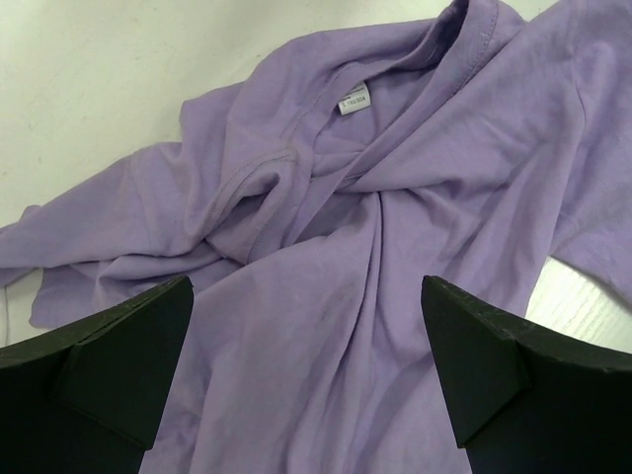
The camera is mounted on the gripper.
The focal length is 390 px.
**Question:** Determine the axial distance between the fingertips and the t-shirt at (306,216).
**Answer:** Approximately 3 inches.

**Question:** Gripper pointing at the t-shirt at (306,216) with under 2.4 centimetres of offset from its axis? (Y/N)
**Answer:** N

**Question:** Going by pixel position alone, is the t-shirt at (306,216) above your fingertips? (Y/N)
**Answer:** Y.

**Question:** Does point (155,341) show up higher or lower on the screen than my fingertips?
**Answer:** Lower.

